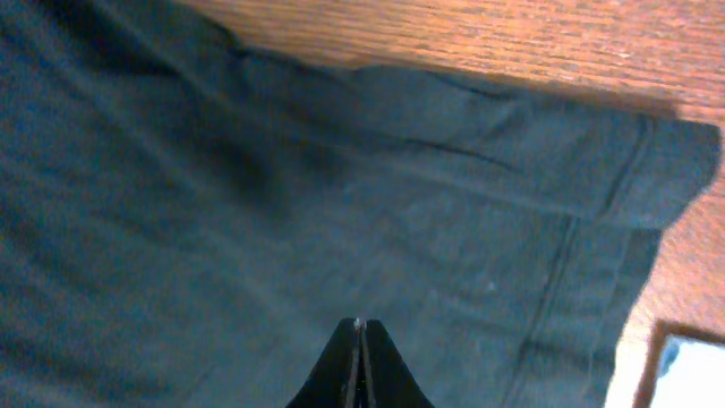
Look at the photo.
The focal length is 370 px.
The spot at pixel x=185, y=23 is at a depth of 153 mm.
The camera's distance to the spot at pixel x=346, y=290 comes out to 158 mm.
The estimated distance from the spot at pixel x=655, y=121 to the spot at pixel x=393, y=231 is 109 mm.
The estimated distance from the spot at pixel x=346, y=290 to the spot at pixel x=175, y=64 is 120 mm.
